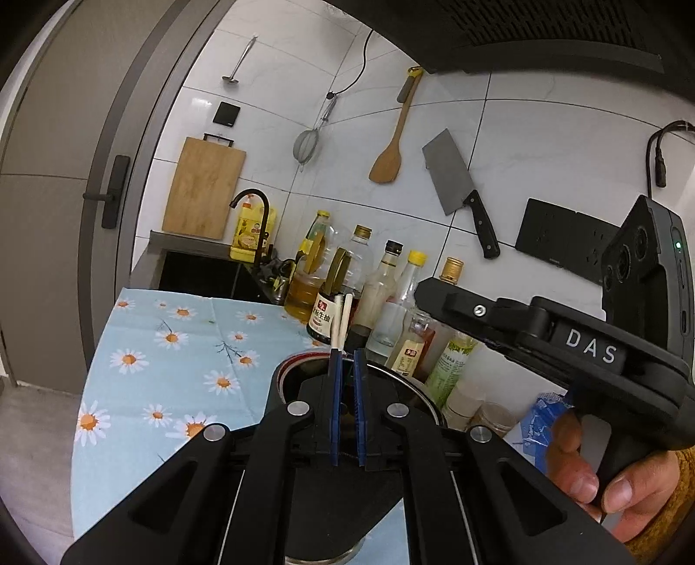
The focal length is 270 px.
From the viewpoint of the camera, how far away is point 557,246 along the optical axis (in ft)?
0.991

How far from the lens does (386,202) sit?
0.605 metres

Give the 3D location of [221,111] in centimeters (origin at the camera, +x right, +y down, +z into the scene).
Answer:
(-48.3, -67.9, 76.4)

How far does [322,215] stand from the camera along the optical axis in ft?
2.376

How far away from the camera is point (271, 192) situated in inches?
40.38

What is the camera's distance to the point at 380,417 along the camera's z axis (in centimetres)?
7.9

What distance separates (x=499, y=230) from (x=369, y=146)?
46.2 cm

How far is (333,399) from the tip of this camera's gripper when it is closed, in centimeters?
4.5

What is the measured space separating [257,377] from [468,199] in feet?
1.492

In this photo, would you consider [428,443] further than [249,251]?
No

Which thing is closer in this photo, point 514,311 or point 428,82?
point 514,311

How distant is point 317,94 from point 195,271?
0.889 meters

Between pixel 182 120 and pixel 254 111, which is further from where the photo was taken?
pixel 254 111

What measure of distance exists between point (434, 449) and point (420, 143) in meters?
0.624

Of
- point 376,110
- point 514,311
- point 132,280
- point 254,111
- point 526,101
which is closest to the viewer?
point 514,311

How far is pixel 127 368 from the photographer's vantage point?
10.17 inches

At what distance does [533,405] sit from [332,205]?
728 millimetres

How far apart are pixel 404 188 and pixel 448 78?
1.074ft

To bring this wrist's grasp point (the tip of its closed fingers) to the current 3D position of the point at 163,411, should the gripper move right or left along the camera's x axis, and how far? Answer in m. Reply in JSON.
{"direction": "left", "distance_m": 0.215}

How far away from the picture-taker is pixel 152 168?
715 mm

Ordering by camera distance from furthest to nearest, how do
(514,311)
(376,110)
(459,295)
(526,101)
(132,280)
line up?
(376,110)
(132,280)
(526,101)
(459,295)
(514,311)

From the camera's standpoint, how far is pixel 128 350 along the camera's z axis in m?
0.288

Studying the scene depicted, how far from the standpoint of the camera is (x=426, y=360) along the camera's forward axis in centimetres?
42.1

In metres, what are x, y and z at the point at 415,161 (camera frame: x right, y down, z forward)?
(0.150, -0.293, 0.544)

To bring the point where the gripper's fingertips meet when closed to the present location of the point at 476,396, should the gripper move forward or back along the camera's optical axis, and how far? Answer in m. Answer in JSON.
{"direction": "forward", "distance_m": 0.200}

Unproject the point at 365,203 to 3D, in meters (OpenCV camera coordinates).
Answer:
(0.043, -0.224, 0.664)

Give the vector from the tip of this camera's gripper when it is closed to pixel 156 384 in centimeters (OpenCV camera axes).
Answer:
(-24.9, 8.6, 13.5)
